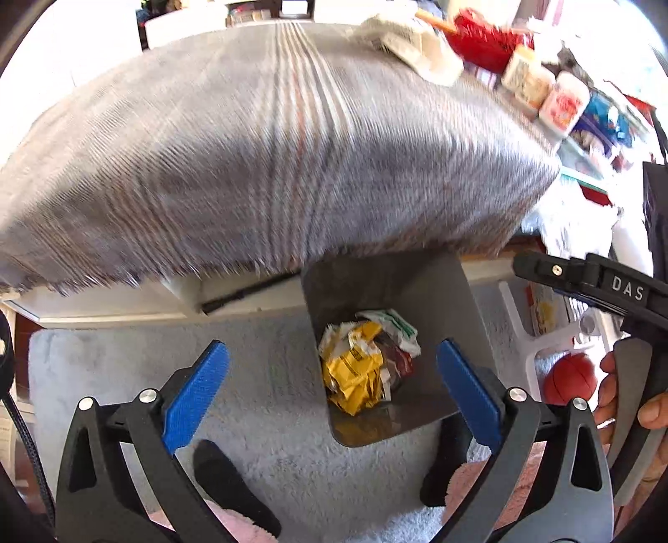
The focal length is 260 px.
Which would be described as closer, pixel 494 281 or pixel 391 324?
pixel 391 324

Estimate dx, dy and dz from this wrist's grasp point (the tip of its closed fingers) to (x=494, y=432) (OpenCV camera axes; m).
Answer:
(0.048, 0.014, -0.076)

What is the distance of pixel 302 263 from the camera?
0.265 meters

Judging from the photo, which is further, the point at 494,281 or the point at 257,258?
the point at 494,281

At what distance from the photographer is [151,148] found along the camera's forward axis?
118 millimetres

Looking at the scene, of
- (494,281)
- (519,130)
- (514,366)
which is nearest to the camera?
(519,130)

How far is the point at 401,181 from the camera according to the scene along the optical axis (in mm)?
179

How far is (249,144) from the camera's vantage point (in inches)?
5.10

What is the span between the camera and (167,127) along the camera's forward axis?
129mm

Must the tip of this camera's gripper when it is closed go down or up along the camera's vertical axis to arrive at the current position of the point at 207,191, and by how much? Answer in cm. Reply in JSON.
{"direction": "up", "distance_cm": 8.5}

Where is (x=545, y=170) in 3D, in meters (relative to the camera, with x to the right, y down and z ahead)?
(0.210, -0.099, 0.177)

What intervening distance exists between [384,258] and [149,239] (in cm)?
24.6

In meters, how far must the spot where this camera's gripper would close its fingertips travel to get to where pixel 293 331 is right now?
0.338

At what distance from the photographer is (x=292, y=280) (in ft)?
1.496

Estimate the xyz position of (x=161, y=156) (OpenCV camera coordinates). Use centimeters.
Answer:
(-10.5, -6.8, 11.9)

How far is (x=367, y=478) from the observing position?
346 millimetres

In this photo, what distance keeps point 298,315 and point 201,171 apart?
1.182 ft

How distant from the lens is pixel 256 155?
13.4 cm

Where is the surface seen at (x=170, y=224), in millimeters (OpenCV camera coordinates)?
(-124, -34, 164)

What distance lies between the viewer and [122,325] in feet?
1.296

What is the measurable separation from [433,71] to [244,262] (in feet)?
1.001

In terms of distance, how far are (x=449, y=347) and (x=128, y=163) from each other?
0.674ft

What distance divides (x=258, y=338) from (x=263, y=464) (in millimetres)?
235

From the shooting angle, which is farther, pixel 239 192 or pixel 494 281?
pixel 494 281

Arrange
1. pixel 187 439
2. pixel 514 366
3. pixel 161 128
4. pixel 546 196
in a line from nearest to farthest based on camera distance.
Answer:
pixel 187 439 → pixel 161 128 → pixel 546 196 → pixel 514 366

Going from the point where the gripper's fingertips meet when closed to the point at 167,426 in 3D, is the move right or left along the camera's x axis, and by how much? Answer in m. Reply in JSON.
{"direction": "left", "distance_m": 0.049}

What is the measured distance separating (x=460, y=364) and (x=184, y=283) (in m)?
0.385
